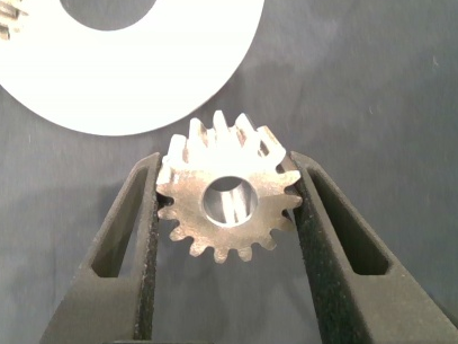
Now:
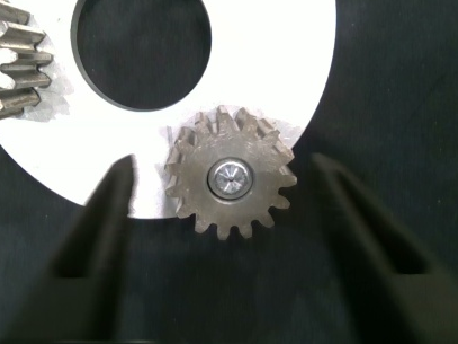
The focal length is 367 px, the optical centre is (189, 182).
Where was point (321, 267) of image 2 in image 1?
hidden
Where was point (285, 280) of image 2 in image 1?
hidden
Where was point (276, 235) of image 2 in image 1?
hidden
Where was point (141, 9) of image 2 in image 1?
out of view
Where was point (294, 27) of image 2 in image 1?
out of view
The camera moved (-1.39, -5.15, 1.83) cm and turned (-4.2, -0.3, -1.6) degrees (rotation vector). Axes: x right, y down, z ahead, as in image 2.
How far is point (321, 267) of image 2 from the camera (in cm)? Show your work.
In image 1: hidden, so can't triangulate
Depth by eye ≈ 16.1 cm
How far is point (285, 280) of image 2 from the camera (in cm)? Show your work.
In image 1: hidden, so can't triangulate
Depth by eye ≈ 16.4 cm
